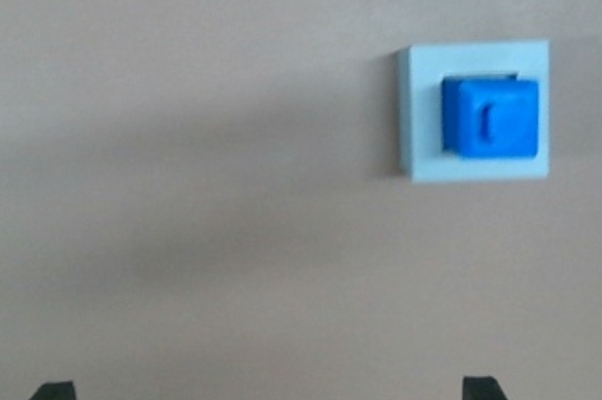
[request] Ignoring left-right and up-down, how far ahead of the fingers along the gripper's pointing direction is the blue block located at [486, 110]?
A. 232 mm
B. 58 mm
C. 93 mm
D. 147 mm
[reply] A.
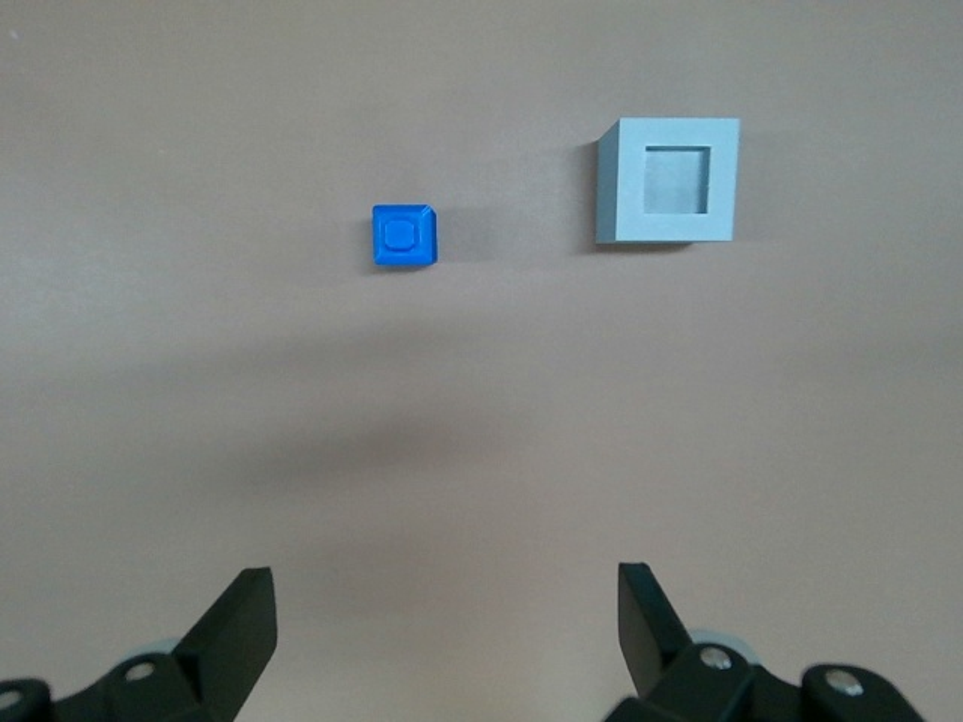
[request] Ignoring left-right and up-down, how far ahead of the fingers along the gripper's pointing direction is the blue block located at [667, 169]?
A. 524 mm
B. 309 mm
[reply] B.
